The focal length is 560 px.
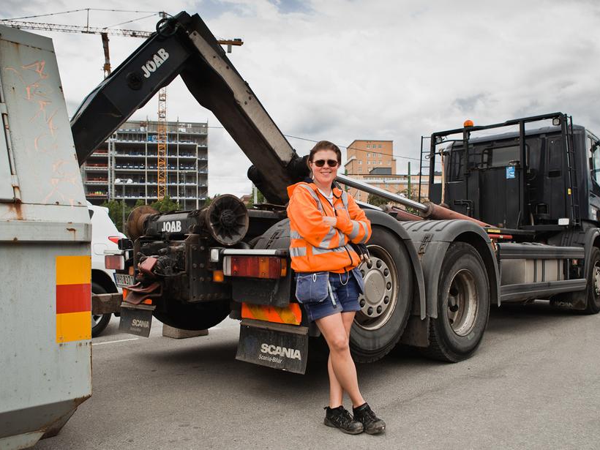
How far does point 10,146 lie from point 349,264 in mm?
2054

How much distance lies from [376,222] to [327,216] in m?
1.15

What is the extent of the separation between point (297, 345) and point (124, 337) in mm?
4110

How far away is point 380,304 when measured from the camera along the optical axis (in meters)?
4.72

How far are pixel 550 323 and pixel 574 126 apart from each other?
3026 millimetres

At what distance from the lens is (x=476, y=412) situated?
13.3 ft

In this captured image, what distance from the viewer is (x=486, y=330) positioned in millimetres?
7620

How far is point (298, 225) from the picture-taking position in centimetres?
359

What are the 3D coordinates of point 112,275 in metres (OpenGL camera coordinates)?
(-2.53, -0.68, -7.60)

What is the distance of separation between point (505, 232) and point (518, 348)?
207 centimetres

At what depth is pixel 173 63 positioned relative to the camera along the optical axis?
458 cm

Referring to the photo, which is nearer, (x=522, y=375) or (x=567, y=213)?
(x=522, y=375)

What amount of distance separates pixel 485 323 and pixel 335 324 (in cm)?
299

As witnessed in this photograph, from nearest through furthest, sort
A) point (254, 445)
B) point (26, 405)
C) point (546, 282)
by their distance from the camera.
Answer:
point (26, 405) → point (254, 445) → point (546, 282)

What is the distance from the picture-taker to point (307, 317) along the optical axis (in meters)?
4.04

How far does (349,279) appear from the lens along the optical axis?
12.4 ft

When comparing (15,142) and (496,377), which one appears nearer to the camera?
(15,142)

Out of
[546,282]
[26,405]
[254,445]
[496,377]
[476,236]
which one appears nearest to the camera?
[26,405]

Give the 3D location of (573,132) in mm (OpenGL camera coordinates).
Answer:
(4146, 1398, -8504)

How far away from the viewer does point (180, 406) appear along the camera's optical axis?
14.0 ft

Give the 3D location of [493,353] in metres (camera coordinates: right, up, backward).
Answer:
(2.12, -1.41, -6.16)

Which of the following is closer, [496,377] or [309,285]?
[309,285]

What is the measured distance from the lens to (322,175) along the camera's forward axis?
12.3ft
